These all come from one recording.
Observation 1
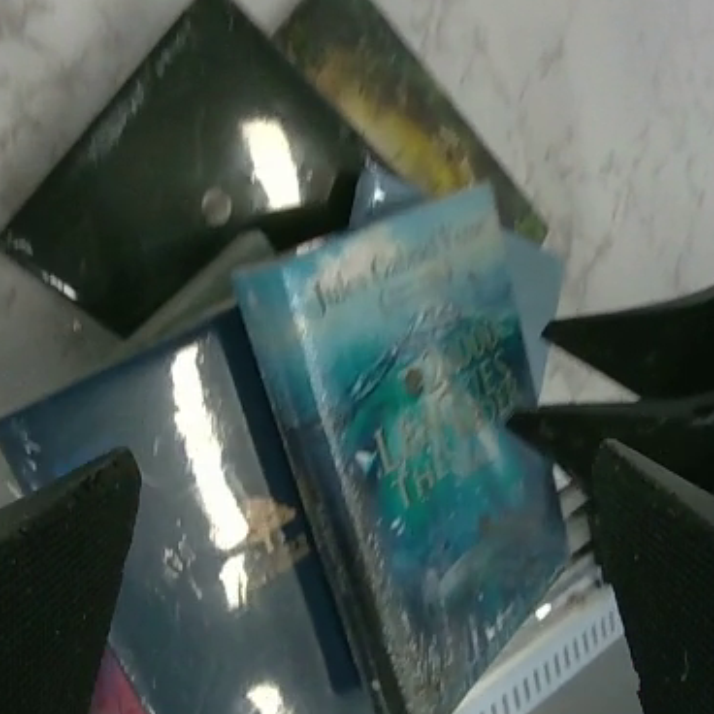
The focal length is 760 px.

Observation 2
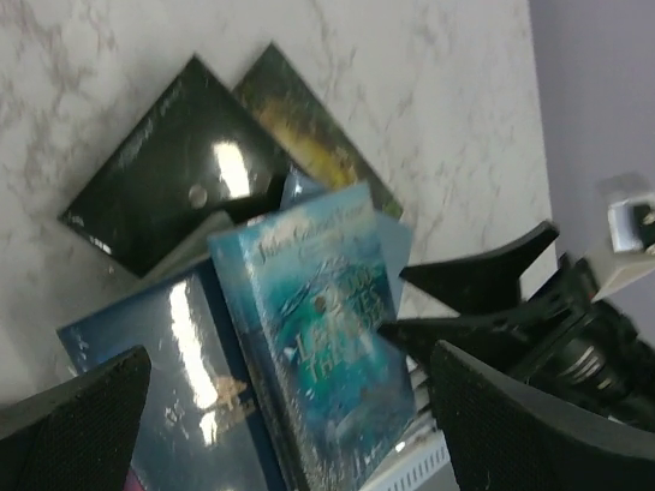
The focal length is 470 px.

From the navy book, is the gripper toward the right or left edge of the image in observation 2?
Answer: right
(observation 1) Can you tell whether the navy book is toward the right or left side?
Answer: left
